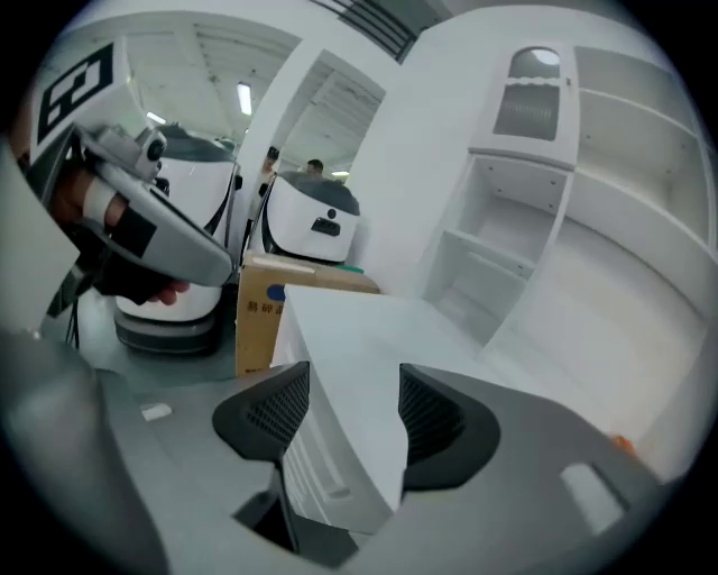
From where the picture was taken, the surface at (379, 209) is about 1036mm away.
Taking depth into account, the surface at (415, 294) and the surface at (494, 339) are 271mm apart.
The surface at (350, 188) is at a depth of 1384mm.
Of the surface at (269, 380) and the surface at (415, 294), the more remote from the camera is the surface at (415, 294).
